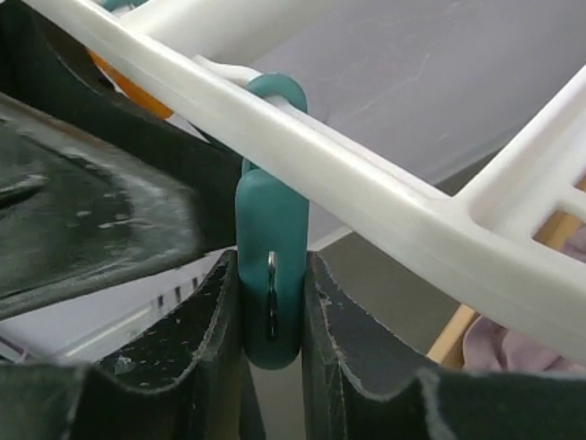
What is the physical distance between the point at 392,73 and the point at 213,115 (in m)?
0.59

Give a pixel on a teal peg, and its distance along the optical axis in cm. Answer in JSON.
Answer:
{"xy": [271, 234], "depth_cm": 11.7}

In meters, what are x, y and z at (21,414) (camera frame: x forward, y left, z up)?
(0.032, 0.016, -0.011)

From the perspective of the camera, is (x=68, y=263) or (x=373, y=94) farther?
(x=373, y=94)

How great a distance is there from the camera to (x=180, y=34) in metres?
0.13

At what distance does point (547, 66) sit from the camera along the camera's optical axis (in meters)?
0.70

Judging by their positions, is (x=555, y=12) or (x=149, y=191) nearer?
(x=149, y=191)

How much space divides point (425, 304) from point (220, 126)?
0.52 metres

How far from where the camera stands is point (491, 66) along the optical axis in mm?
683

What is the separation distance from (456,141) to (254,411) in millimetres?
447

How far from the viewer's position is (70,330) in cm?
79.0

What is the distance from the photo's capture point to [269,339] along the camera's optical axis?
12.3cm

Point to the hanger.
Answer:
(398, 207)

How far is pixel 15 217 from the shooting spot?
0.10 metres

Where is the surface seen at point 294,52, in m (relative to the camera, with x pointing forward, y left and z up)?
(0.613, -0.002, 0.195)

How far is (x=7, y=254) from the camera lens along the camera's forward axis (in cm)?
10.7

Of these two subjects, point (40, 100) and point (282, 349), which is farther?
point (40, 100)

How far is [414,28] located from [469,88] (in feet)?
0.41

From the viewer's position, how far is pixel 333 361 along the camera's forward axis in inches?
3.06
